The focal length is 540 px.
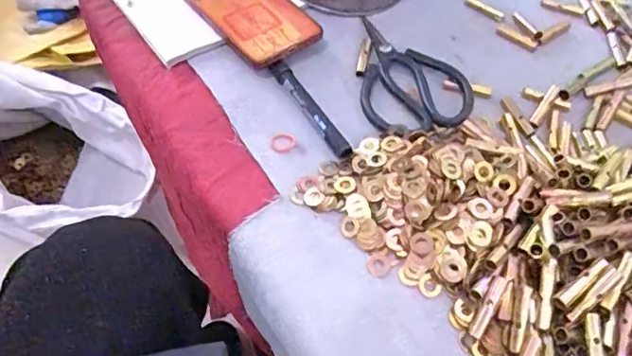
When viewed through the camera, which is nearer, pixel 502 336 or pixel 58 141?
pixel 502 336

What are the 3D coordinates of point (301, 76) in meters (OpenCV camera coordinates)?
(-0.013, -0.091, 0.481)

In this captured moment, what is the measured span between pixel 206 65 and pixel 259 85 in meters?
0.055

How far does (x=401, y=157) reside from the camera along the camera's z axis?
0.416m

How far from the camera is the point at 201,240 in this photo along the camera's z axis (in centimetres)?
52.1

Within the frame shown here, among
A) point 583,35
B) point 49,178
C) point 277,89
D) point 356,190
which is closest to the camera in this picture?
point 356,190

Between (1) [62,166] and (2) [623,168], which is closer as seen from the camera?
(2) [623,168]

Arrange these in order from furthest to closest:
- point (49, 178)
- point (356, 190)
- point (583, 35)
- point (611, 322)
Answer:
point (49, 178) > point (583, 35) > point (356, 190) > point (611, 322)

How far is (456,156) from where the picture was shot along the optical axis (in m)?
0.410

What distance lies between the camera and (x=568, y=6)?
0.543 metres

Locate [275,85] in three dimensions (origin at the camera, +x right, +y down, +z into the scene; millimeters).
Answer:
(-35, -80, 467)

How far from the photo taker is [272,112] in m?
0.457

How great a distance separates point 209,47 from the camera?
48.5 cm

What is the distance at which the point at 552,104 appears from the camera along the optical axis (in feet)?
1.506

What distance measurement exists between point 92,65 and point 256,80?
18.42 inches

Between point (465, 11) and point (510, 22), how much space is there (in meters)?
0.045

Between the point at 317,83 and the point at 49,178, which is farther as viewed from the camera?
the point at 49,178

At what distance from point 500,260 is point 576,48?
258 mm

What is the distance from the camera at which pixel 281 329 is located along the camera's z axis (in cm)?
37.7

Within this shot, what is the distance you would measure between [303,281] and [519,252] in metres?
0.153

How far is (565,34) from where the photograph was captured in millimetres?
519

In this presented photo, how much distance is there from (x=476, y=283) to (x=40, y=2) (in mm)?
808

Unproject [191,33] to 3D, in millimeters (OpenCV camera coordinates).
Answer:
(-112, -129, 481)
